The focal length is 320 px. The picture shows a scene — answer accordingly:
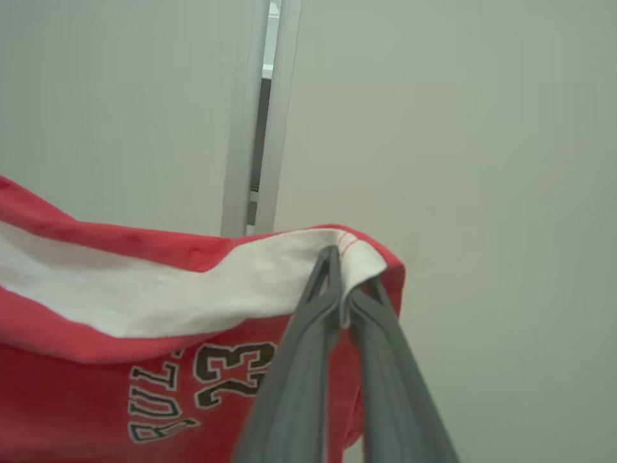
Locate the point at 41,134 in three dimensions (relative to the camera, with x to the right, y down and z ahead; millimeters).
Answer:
(-468, -170, 574)

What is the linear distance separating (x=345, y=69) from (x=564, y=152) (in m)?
0.364

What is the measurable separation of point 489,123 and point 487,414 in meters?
0.471

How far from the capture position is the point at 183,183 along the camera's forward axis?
1.780ft

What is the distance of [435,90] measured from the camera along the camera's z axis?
0.474m

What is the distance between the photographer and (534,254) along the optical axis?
47.0 cm

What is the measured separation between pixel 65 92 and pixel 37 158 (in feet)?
0.421

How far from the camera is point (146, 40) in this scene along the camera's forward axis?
0.530 metres

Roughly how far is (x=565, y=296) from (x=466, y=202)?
21.7cm

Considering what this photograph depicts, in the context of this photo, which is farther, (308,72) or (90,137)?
(90,137)

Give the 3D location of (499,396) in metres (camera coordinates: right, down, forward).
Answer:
(0.312, 0.271, 0.491)

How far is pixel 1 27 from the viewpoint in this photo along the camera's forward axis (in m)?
0.564

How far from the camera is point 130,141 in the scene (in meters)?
0.549

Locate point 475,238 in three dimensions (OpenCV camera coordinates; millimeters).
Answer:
(264, 12, 482)

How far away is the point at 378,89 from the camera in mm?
487

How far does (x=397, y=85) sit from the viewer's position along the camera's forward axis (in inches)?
18.98

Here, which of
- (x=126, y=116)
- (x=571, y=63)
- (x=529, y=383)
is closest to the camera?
(x=571, y=63)

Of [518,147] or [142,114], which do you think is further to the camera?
[142,114]

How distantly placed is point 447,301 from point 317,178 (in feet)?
0.948

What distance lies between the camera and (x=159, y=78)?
532 millimetres

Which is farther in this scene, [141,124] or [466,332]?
[141,124]

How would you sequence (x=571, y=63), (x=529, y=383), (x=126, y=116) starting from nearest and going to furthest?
1. (x=571, y=63)
2. (x=529, y=383)
3. (x=126, y=116)

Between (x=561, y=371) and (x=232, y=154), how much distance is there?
2.100 ft
